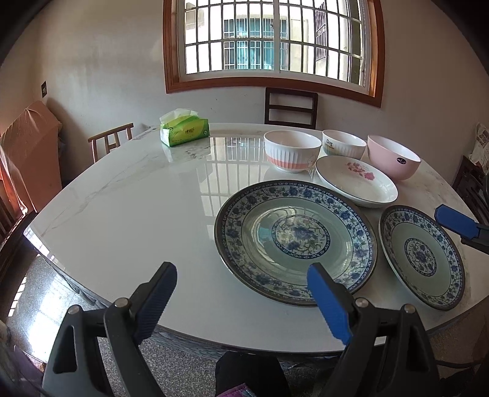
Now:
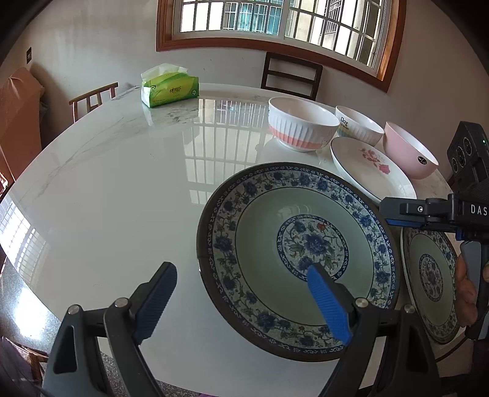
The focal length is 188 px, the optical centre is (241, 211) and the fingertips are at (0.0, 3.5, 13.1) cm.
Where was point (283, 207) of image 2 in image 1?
[276, 210]
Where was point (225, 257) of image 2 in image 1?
[234, 241]
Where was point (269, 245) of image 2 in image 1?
[266, 235]
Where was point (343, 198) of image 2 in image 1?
[325, 200]
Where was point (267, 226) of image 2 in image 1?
[264, 223]
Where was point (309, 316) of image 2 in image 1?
[297, 279]
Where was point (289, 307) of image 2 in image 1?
[281, 273]
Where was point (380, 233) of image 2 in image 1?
[357, 222]
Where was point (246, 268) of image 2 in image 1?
[249, 248]
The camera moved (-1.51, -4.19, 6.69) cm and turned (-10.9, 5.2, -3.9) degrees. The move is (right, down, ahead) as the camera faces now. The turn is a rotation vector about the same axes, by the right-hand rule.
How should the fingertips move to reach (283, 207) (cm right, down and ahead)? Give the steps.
Match in image 1: (276, 210)
Lens distortion: small
Without the rotation = (276, 210) rotated by (10.9, -5.2, 3.9) degrees = (260, 176)
Disparity in y = 176 - 207 = -31 px
Pixels from centre = 176 - 211 = -35 px
Depth = (focal length * move down - pixels from centre * move ahead) / disparity = (188 * (-4.19) - (-35) * 6.69) / (-31) = (-787.72 - (-234.15)) / (-31) = -553.57 / (-31) = 17.9 cm
Right of the camera = (x - centre x) * depth / focal length = (283 - 241) * 17.9 / 188 = 4.0 cm
Down from the camera = (y - centre y) * depth / focal length = (207 - 211) * 17.9 / 188 = -0.4 cm
From the fingertips = (right, down, depth) - fingertips = (4.0, -0.4, 17.9) - (0.0, 3.5, 13.1) = (4.0, -3.9, 4.8) cm
If I closed now, would that point be between the fingertips? no
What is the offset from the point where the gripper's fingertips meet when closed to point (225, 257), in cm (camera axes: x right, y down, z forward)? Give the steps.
Match in image 1: (234, 241)
Lens distortion: small
Without the rotation = (234, 241) rotated by (10.9, -5.2, 3.9) degrees = (216, 204)
Disparity in y = 204 - 257 = -53 px
Pixels from centre = 204 - 211 = -7 px
Depth = (focal length * move down - pixels from centre * move ahead) / disparity = (188 * (-4.19) - (-7) * 6.69) / (-53) = (-787.72 - (-46.83)) / (-53) = -740.89 / (-53) = 14.0 cm
Right of the camera ~ -1.2 cm
Down from the camera ~ 3.6 cm
From the fingertips = (right, down, depth) - fingertips = (-1.2, 3.6, 14.0) - (0.0, 3.5, 13.1) = (-1.2, 0.1, 0.9) cm
If I closed now, would that point be between the fingertips? maybe
